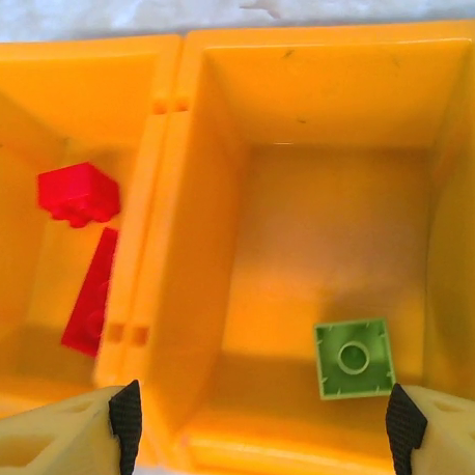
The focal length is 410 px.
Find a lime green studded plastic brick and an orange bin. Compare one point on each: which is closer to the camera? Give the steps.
Lime green studded plastic brick: at (354, 352), depth: about 17.8 cm
Orange bin: at (330, 190), depth: about 21.8 cm
Comparison: 17.8 < 21.8
Closer: lime green studded plastic brick
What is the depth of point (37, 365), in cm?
22.9
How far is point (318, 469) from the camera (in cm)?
15.3
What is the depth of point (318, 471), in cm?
15.3
